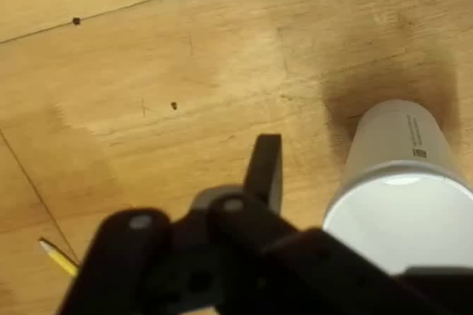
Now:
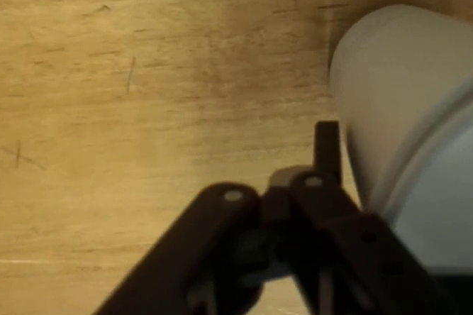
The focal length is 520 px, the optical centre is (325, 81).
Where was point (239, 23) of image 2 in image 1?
[305, 133]
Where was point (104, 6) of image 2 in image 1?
[232, 135]
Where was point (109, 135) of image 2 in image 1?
hidden
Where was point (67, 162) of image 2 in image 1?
hidden
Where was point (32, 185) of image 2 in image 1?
hidden
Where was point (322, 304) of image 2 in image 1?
on the gripper
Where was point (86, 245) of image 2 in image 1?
hidden
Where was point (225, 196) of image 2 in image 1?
on the gripper
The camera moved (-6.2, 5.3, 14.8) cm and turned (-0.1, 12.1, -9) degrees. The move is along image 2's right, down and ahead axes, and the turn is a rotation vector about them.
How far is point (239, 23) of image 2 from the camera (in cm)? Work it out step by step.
Same point in image 1: (305, 133)
Lens distortion: small
With the camera's turn undone = (305, 133) rotated by (0.1, -12.1, 9) degrees = (185, 121)
Shift in y = 121 - 23 = 98 px
Pixels from centre = 121 - 81 = 40 px
Depth = (focal length * move down - pixels from centre * move ahead) / shift = (520 * 5.3 - 40 * 14.8) / 98 = (2756 - 592) / 98 = 2164 / 98 = 22.1 cm
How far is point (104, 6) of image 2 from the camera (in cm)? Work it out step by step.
Same point in image 1: (232, 135)
Lens distortion: small
With the camera's turn undone = (232, 135) rotated by (0.1, -12.1, 9) degrees = (105, 112)
Shift in y = 112 - 6 = 106 px
Pixels from centre = 112 - 81 = 31 px
Depth = (focal length * move down - pixels from centre * move ahead) / shift = (520 * 5.3 - 31 * 14.8) / 106 = (2756 - 458.8) / 106 = 2297.2 / 106 = 21.7 cm
